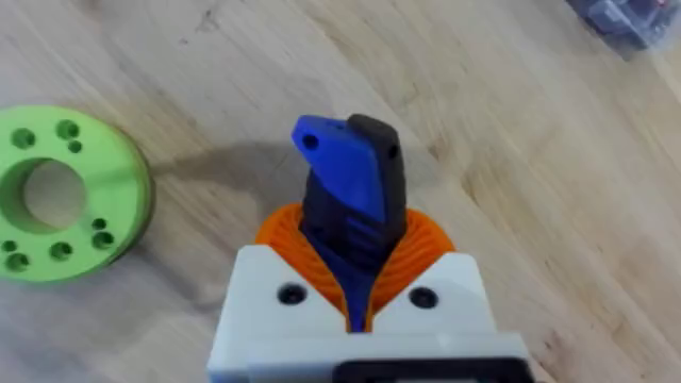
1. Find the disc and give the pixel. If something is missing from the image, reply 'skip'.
(64,192)
